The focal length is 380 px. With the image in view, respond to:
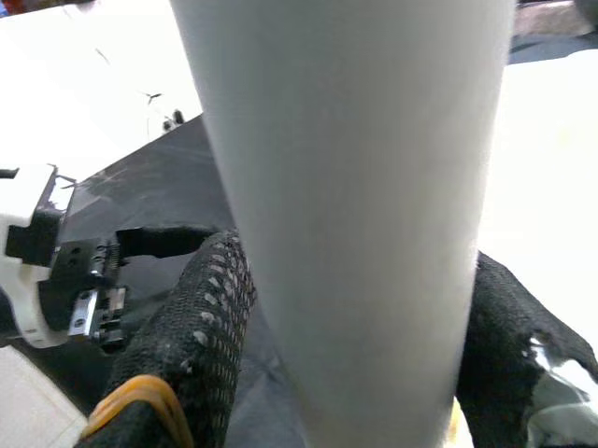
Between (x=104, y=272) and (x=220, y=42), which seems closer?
(x=220, y=42)

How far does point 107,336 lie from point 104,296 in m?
0.024

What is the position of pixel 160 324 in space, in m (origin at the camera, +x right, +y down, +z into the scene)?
(-0.023, 0.017, 0.060)

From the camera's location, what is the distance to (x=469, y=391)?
0.214 feet

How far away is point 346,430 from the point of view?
0.221 feet

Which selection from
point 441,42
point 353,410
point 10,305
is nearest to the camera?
point 441,42

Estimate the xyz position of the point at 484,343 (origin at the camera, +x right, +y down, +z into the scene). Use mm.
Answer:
(30, 20, 62)

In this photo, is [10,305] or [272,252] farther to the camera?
[10,305]

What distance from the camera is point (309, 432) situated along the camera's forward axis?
2.93 inches

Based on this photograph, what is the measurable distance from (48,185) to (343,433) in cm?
19.3

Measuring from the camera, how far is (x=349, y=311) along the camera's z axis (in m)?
0.055

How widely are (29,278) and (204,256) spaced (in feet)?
0.582

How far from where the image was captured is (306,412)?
71 millimetres

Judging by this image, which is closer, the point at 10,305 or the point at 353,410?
the point at 353,410

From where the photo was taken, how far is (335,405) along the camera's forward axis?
6.4cm

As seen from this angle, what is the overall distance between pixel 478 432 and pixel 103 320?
222 mm

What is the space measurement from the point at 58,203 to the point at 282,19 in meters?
0.195

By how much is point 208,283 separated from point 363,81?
0.143 feet

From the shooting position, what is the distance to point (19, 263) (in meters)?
0.188

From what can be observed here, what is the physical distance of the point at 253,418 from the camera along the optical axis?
7.91 inches

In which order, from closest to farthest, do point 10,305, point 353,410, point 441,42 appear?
point 441,42 → point 353,410 → point 10,305

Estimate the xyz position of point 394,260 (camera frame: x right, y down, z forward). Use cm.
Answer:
(1.3, 0.6, 5.3)

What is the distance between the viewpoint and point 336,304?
0.055 meters
